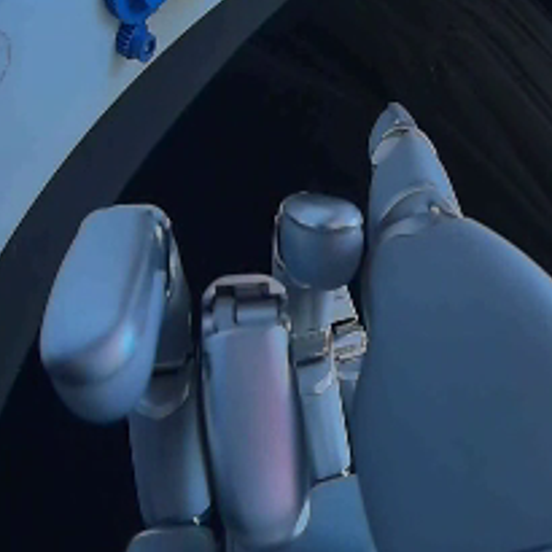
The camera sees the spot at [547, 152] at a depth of 115.9 cm.
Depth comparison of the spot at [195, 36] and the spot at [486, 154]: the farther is the spot at [486, 154].
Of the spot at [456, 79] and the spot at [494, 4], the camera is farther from the spot at [494, 4].
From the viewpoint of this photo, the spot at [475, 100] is 104.6 cm away.
